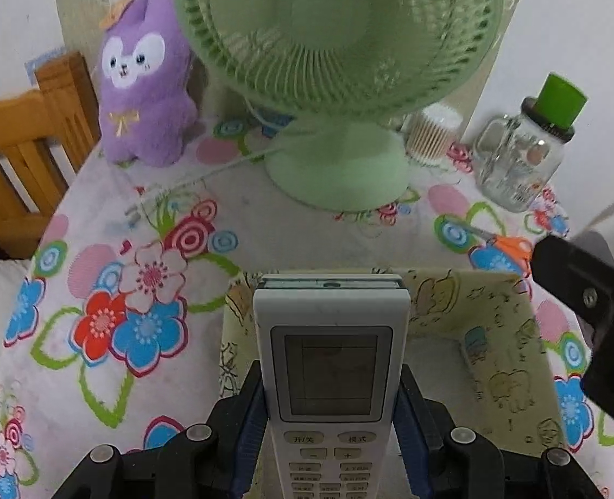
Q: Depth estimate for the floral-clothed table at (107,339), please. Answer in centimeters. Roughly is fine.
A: 25 cm
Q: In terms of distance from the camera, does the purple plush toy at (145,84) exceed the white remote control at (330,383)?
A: Yes
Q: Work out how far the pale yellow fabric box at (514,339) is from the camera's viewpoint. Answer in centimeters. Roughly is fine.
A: 19 cm
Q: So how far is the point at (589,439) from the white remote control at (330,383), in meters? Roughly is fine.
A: 0.34 m
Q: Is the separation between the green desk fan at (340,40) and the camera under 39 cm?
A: Yes
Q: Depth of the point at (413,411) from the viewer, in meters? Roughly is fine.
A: 0.08 m
